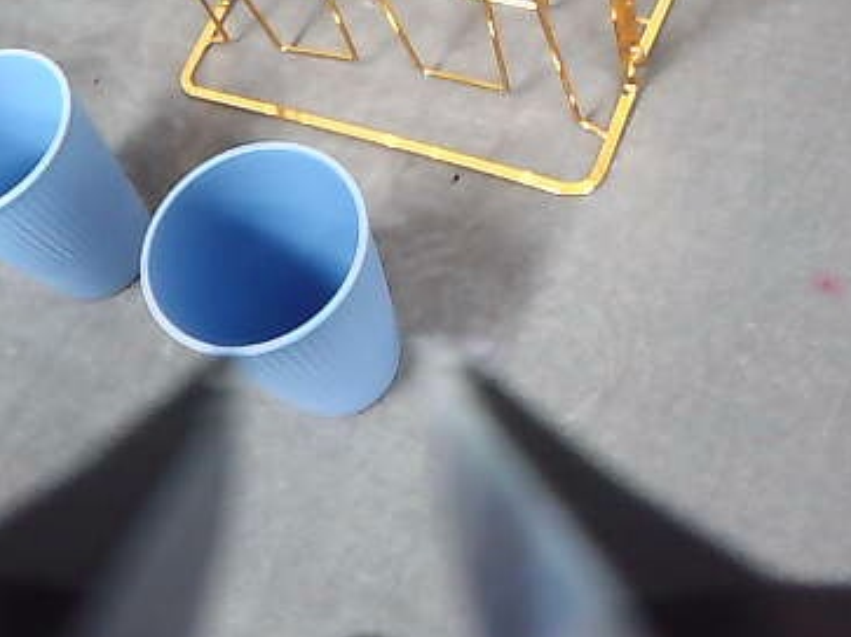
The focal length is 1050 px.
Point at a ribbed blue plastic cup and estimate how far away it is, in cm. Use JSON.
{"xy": [266, 277], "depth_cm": 43.0}
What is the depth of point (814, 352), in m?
0.399
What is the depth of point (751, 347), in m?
0.406
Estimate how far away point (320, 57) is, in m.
0.538
